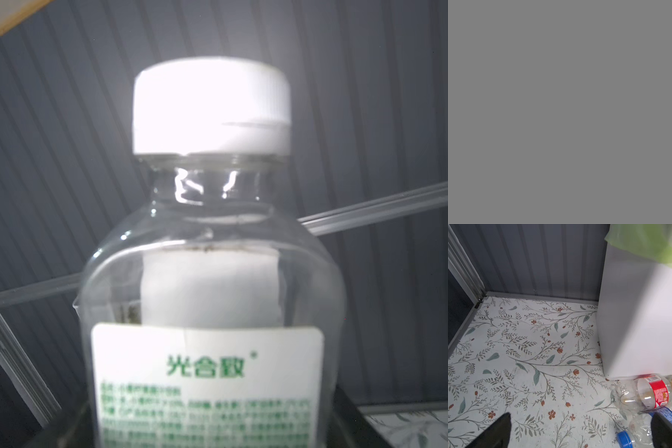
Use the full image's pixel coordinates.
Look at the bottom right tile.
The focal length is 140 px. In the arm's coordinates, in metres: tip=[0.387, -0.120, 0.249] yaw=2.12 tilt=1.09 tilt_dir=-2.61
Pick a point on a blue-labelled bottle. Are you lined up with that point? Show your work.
Blue-labelled bottle: pixel (640, 430)
Where the gripper would land if lowered straight down: (574, 440)
Error right in the picture ≈ 0.121 m
Error up in the picture ≈ 0.012 m
Picture right, in the arm's axes = (cos(yaw), sin(yaw)) = (cos(2.12), sin(2.12)) = (-0.522, 0.853)
Picture up, in the arm's axes = (-sin(yaw), cos(yaw)) = (-0.853, -0.522)
Move = error right · picture right + error up · picture up = 0.121 · (-0.522, 0.853) + 0.012 · (-0.853, -0.522) = (-0.073, 0.097) m
Target = tip + move = (0.387, -0.120) + (-0.073, 0.097) = (0.314, -0.023) m
Distance to move = √((-0.073)² + 0.097²) = 0.121 m
Lined up (within 0.02 m)? 0.121 ≥ 0.02, so no
